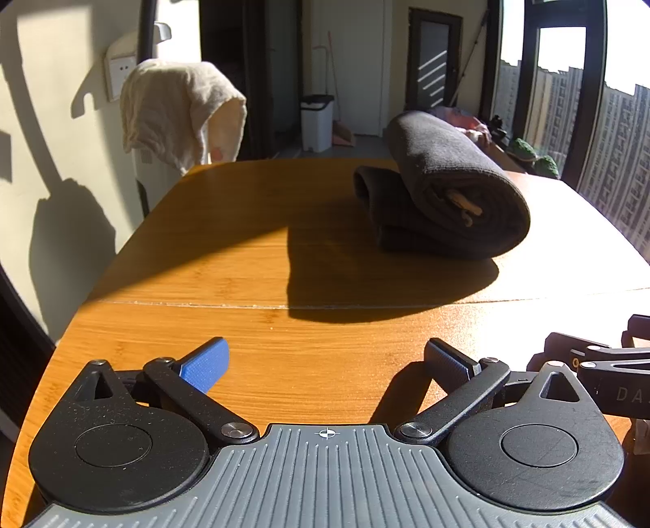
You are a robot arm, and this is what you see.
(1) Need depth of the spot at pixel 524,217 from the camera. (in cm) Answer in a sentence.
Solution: Relative to the camera, the spot at pixel 524,217 sits at a depth of 19.1 cm.
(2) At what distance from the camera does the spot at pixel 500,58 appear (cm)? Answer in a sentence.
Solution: In this image, the depth of the spot at pixel 500,58 is roughly 169.1 cm.
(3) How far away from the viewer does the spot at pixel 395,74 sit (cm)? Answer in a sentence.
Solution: The spot at pixel 395,74 has a depth from the camera of 203.7 cm.
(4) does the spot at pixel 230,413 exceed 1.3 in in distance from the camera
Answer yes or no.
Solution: yes
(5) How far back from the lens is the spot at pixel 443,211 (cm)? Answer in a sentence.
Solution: The spot at pixel 443,211 appears at a camera distance of 20.2 cm.
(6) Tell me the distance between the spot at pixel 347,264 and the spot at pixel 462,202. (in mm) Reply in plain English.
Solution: Straight-line distance, the spot at pixel 347,264 to the spot at pixel 462,202: 97 mm.
